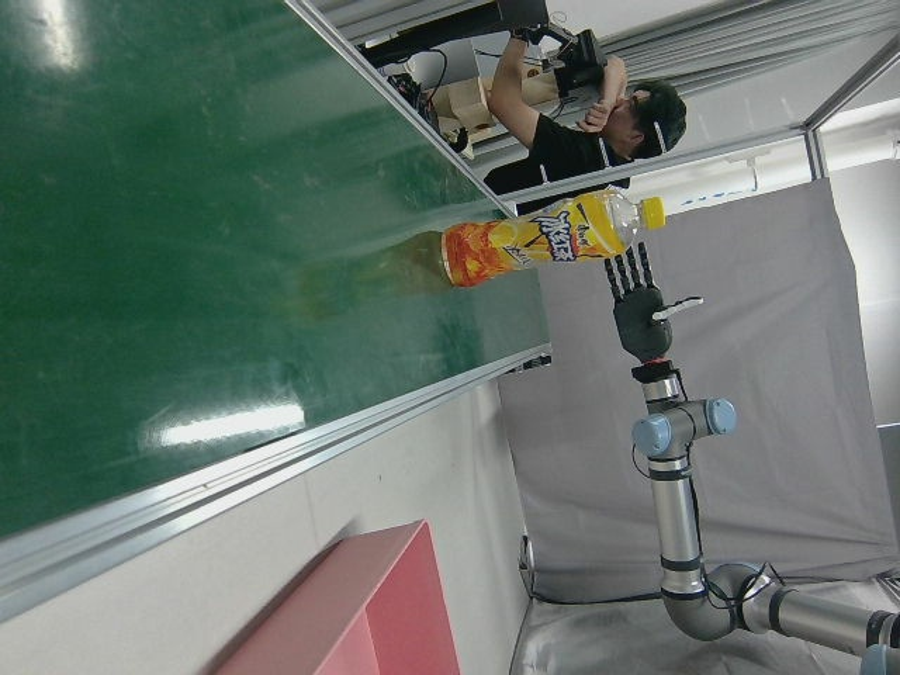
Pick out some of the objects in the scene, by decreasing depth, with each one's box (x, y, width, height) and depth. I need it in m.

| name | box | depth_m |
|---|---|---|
| pink box | [217, 520, 243, 155] | 0.778 |
| yellow drink bottle | [442, 188, 223, 99] | 0.633 |

